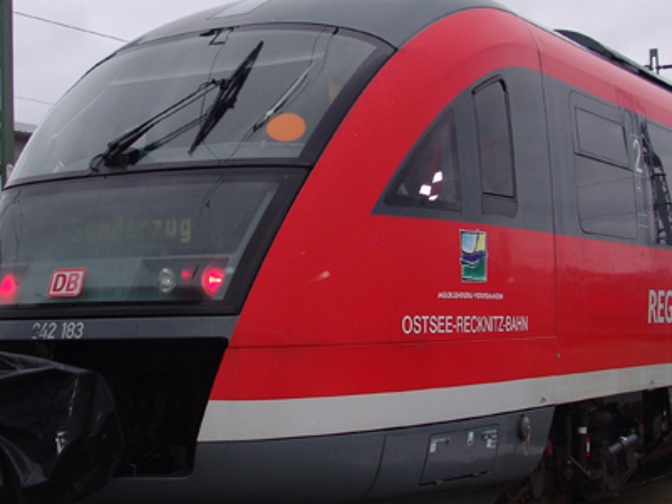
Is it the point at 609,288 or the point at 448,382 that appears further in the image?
the point at 609,288

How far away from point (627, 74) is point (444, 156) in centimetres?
366

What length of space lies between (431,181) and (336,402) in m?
1.33

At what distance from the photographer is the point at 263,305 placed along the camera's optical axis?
520 cm

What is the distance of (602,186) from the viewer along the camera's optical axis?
25.9ft

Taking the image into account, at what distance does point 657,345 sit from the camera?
848 centimetres

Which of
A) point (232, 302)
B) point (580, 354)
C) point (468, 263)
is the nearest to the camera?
point (232, 302)

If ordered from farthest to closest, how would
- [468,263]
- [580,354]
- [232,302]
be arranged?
[580,354] → [468,263] → [232,302]

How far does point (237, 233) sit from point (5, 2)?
18.7ft

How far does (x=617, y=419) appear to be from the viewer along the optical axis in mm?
8247

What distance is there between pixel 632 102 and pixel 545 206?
7.67 feet

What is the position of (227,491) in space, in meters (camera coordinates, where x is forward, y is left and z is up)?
(5.26, 0.50, -1.09)

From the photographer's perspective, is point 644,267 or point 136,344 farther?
point 644,267

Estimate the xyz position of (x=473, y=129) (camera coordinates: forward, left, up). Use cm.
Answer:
(639, -77, 69)

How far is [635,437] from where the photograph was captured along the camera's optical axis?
27.5 ft

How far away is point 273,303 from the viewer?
17.1 feet

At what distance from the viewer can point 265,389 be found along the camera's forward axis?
5.20m

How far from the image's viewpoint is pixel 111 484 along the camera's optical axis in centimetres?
540

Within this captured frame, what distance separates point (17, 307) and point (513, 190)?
2.85 meters

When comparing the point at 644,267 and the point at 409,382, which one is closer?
the point at 409,382

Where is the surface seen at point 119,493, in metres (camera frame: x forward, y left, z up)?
(5.39, 1.01, -1.12)

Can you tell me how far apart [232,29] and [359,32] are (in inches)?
32.6

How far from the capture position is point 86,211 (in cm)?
589
